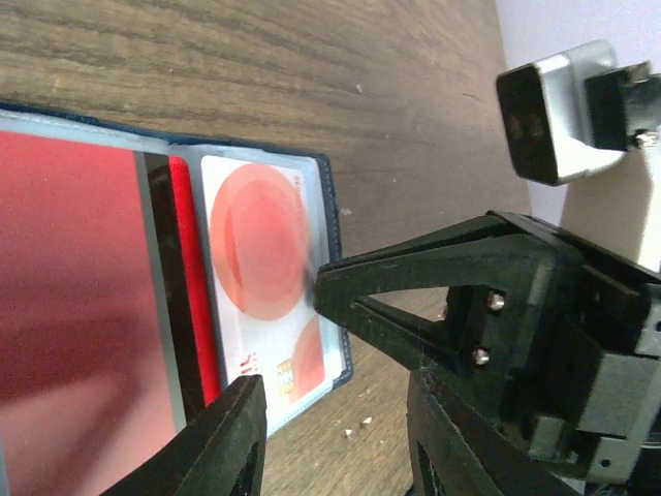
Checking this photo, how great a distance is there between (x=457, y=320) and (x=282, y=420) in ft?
0.256

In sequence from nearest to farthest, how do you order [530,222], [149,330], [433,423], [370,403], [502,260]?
[433,423]
[149,330]
[502,260]
[530,222]
[370,403]

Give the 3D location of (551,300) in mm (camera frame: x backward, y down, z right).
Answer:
(-129, 16, 69)

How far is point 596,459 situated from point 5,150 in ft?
0.557

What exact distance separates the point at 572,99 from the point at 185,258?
12.7 cm

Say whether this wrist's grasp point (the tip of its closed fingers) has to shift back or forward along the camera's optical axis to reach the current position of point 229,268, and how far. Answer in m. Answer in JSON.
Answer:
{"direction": "forward", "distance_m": 0.030}

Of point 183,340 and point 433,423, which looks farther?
point 183,340

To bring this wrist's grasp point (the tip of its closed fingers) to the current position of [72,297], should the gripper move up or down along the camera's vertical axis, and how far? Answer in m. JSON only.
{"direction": "up", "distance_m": 0.024}

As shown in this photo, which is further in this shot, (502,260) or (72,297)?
(502,260)

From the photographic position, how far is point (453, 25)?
39.4 centimetres

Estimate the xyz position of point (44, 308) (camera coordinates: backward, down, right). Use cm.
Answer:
(-8.7, 1.2, -6.3)

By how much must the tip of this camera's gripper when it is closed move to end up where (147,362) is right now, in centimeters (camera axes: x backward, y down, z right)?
(-0.8, -0.6, -4.9)

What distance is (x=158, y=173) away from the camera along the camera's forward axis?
11.1 centimetres

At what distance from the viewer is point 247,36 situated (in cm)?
16.5

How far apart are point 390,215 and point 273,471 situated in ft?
0.498

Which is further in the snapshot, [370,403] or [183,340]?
[370,403]

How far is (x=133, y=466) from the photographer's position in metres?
0.099

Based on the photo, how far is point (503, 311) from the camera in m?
0.133

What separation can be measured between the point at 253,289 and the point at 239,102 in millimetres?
75

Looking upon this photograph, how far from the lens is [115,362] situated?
0.097 metres

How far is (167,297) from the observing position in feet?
0.361

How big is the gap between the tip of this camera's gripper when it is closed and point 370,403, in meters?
0.117

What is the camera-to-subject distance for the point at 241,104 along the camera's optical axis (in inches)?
6.20

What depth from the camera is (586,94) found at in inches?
4.82

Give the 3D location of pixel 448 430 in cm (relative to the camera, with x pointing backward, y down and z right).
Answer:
(-6.6, 2.9, 1.9)

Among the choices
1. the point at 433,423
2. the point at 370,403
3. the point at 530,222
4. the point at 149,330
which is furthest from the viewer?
the point at 370,403

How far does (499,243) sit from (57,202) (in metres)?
0.129
